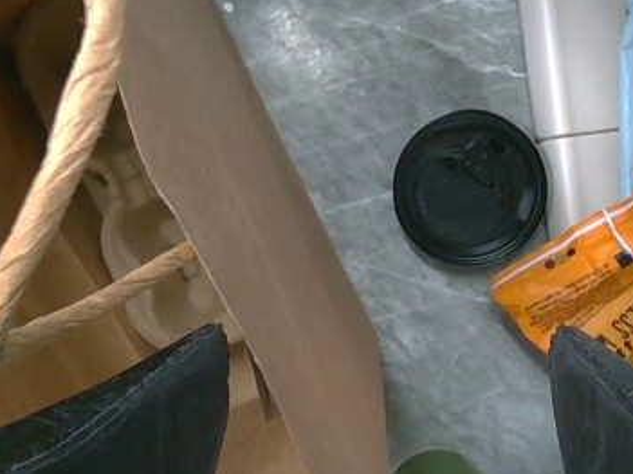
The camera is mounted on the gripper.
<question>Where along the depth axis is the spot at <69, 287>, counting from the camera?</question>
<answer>about 38.6 cm</answer>
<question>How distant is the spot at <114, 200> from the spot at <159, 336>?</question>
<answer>about 8.0 cm</answer>
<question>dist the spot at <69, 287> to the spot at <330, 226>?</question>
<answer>about 15.5 cm</answer>
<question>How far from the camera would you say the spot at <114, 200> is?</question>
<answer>about 41.4 cm</answer>
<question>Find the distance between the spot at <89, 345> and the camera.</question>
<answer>about 36.7 cm</answer>
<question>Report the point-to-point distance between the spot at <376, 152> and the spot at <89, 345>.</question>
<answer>about 20.1 cm</answer>
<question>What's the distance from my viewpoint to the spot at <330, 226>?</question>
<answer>about 45.2 cm</answer>
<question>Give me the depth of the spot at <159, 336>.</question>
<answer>about 41.5 cm</answer>
